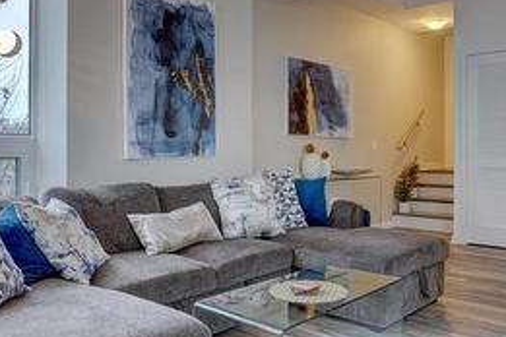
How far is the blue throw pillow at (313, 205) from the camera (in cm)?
396.3
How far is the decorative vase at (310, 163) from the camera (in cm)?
500.2
